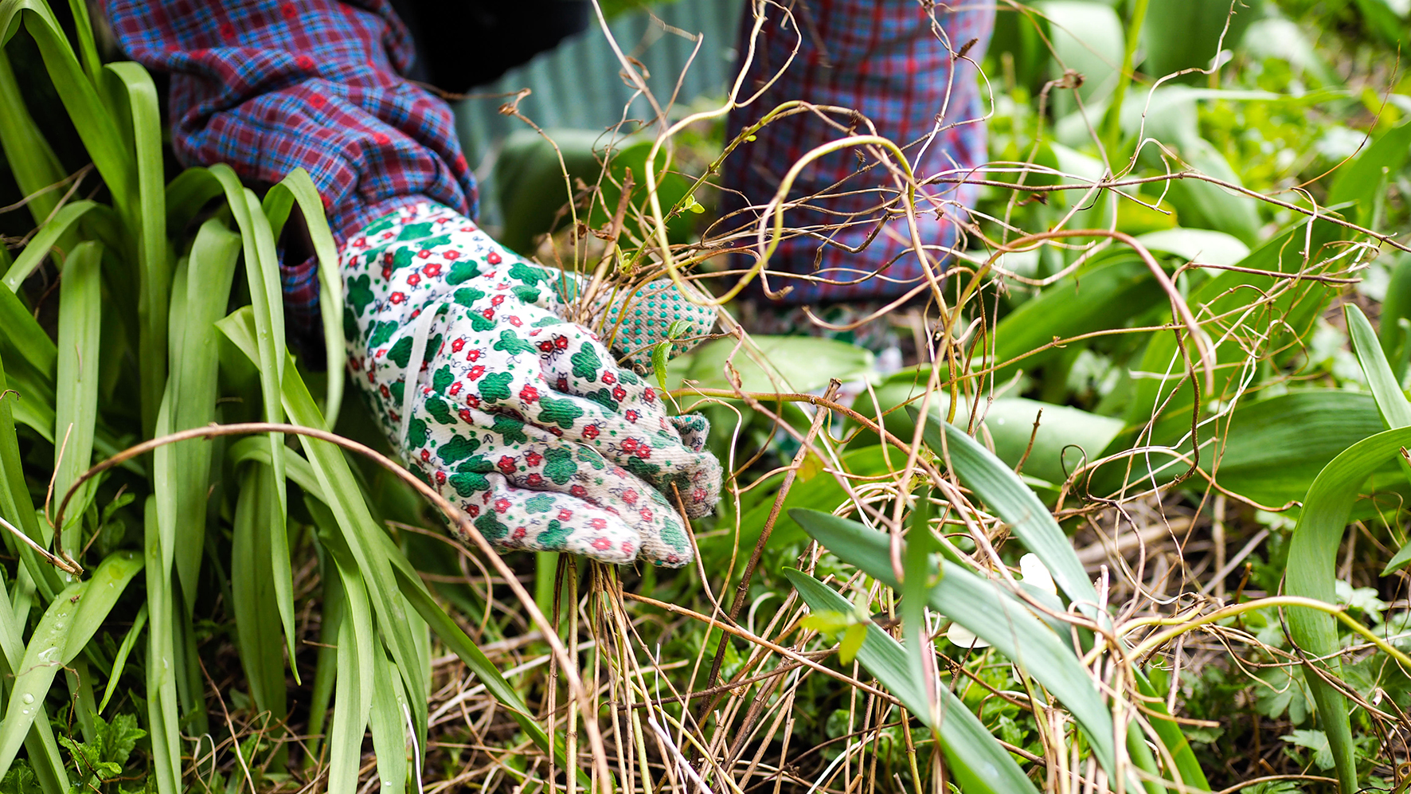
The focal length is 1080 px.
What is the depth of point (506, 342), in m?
0.466
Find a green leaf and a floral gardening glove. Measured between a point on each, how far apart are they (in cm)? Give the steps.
Green leaf: at (346, 519), depth ~ 47.5 cm
Floral gardening glove: at (519, 393), depth ~ 45.2 cm
Difference across the image ~ 9.8 cm
Depth difference = 47.5 - 45.2 = 2.3 cm
Distance = sqrt(difference across the image**2 + depth difference**2) = sqrt(9.8**2 + 2.3**2) = 10.1 cm
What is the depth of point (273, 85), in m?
0.568
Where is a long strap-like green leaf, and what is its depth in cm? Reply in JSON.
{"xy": [981, 621], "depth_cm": 36.3}
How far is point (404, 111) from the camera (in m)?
0.580
